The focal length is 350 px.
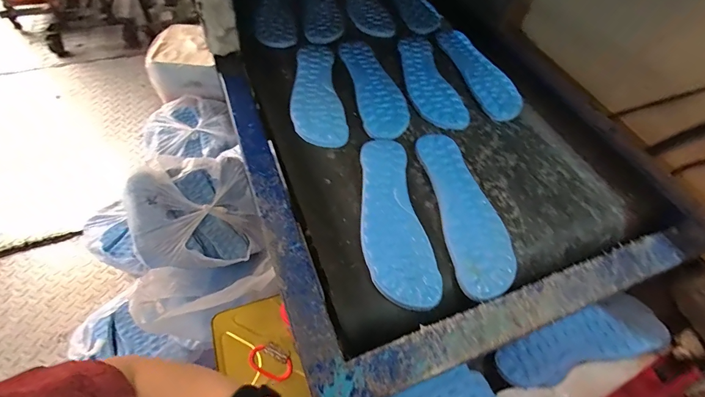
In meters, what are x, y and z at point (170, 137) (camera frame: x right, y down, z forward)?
(-0.613, -0.206, 1.190)

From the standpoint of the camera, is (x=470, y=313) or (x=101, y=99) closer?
(x=470, y=313)

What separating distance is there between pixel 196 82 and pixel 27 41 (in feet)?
3.771

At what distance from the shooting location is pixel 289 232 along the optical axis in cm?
44.1

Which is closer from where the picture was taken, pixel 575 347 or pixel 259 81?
pixel 575 347

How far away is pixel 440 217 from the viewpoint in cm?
47.2

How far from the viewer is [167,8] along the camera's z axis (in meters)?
1.764

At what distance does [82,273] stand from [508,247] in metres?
1.255

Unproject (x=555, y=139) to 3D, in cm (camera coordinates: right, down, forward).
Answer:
(33.0, -9.6, 57.6)

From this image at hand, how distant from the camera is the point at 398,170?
500 millimetres

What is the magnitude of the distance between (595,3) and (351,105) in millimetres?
466

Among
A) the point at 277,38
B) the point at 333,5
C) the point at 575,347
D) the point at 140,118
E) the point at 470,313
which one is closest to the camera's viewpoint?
the point at 470,313

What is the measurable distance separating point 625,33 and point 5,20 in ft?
7.887

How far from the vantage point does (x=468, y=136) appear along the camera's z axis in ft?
1.848

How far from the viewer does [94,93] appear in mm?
1578

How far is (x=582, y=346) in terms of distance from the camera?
475 millimetres

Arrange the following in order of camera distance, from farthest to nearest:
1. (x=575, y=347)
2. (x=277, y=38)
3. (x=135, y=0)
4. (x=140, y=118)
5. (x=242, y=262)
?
(x=135, y=0), (x=140, y=118), (x=242, y=262), (x=277, y=38), (x=575, y=347)

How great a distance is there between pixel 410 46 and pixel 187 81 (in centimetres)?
89.2

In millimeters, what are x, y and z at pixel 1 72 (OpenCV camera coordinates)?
(-1560, -558, 1574)

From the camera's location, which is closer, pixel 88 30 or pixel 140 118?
pixel 140 118

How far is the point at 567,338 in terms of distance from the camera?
0.477 meters

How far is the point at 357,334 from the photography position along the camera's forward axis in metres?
0.398

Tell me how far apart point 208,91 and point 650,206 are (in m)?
1.275
